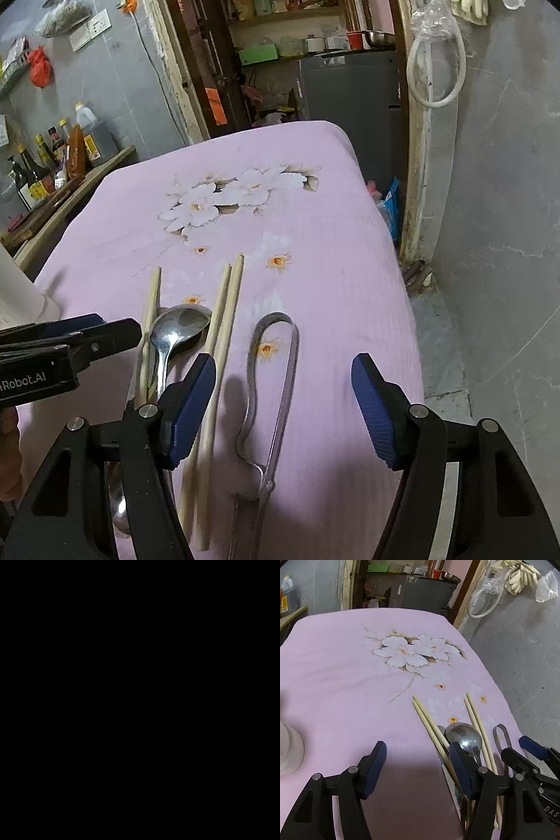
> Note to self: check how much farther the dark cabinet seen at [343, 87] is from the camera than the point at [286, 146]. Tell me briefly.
Just about 51.5 centimetres.
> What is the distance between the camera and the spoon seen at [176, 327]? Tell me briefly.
15.6 centimetres or so.
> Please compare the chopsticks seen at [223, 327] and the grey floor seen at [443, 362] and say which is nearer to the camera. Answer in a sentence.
It looks like the chopsticks is nearer.
